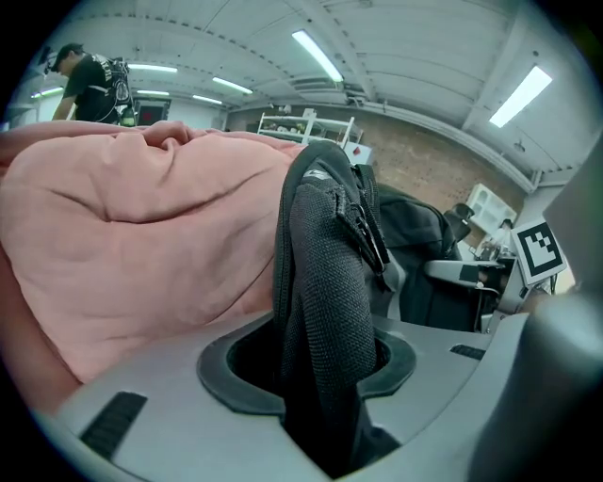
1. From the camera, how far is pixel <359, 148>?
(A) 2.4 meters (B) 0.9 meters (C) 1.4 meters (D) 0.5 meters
(A)
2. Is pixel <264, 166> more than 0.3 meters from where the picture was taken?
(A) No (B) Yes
(A)
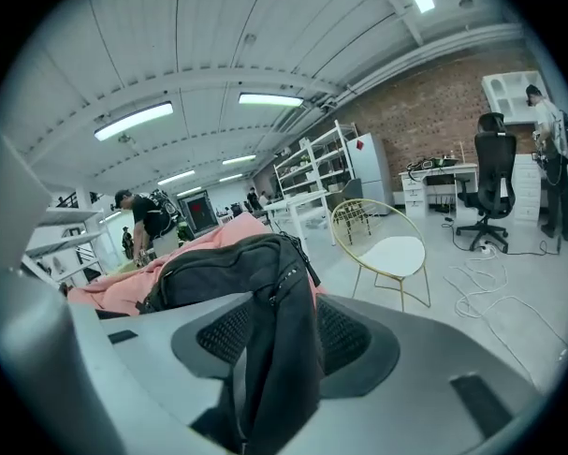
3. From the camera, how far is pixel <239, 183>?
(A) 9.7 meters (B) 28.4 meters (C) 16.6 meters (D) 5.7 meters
(D)
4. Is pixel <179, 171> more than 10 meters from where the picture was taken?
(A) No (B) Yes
(A)
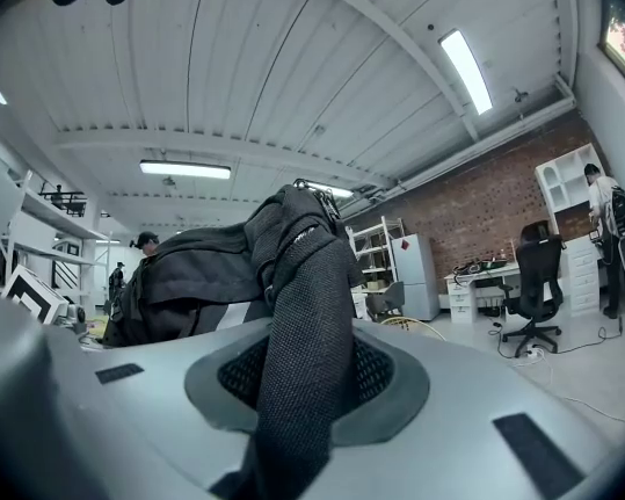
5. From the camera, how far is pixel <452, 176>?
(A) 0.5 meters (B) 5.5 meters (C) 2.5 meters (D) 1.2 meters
(C)
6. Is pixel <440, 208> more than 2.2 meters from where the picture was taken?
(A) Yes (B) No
(A)
